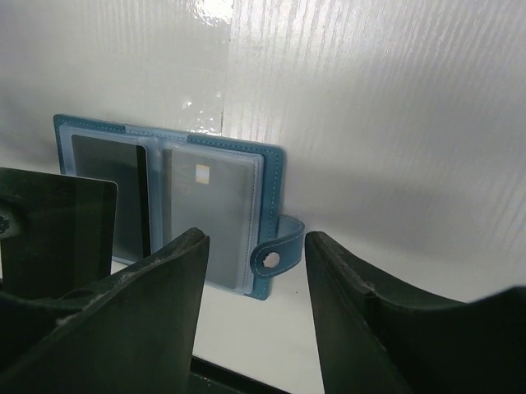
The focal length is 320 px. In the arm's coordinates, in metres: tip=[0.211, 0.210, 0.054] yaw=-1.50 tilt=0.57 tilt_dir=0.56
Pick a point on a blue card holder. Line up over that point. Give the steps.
Blue card holder: at (146, 153)
Spot straight below the gripper: (277, 201)
Error right in the image ≈ -0.082 m
Error up in the image ≈ 0.023 m
Image right, in the arm's axes = (cos(yaw), sin(yaw)) = (cos(-1.50), sin(-1.50)) = (0.071, -0.997)
Image up, in the arm's axes = (-sin(yaw), cos(yaw)) = (0.997, 0.071)
Move = error right · image right + error up · image up = -0.082 · (0.071, -0.997) + 0.023 · (0.997, 0.071) = (0.017, 0.083) m
New position = tip + move = (0.211, 0.210) + (0.017, 0.083) = (0.228, 0.293) m
Distance to move = √(0.017² + 0.083²) = 0.085 m
Already lined up (within 0.02 m)? 0.085 ≥ 0.02, so no
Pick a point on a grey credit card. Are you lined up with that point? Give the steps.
Grey credit card: at (210, 188)
Spot straight below the gripper: (277, 201)
Error right in the image ≈ -0.040 m
Error up in the image ≈ 0.005 m
Image right, in the arm's axes = (cos(yaw), sin(yaw)) = (cos(-1.50), sin(-1.50)) = (0.071, -0.997)
Image up, in the arm's axes = (-sin(yaw), cos(yaw)) = (0.997, 0.071)
Move = error right · image right + error up · image up = -0.040 · (0.071, -0.997) + 0.005 · (0.997, 0.071) = (0.002, 0.040) m
New position = tip + move = (0.211, 0.210) + (0.002, 0.040) = (0.213, 0.250) m
Distance to move = √(0.002² + 0.040²) = 0.040 m
Lined up (within 0.02 m)? 0.040 ≥ 0.02, so no
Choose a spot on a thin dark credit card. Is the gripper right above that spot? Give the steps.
Thin dark credit card: at (101, 159)
Spot straight below the gripper: (277, 201)
Error right in the image ≈ -0.115 m
Error up in the image ≈ 0.017 m
Image right, in the arm's axes = (cos(yaw), sin(yaw)) = (cos(-1.50), sin(-1.50)) = (0.071, -0.997)
Image up, in the arm's axes = (-sin(yaw), cos(yaw)) = (0.997, 0.071)
Move = error right · image right + error up · image up = -0.115 · (0.071, -0.997) + 0.017 · (0.997, 0.071) = (0.009, 0.116) m
New position = tip + move = (0.211, 0.210) + (0.009, 0.116) = (0.220, 0.326) m
Distance to move = √(0.009² + 0.116²) = 0.116 m
Lined up (within 0.02 m)? 0.116 ≥ 0.02, so no
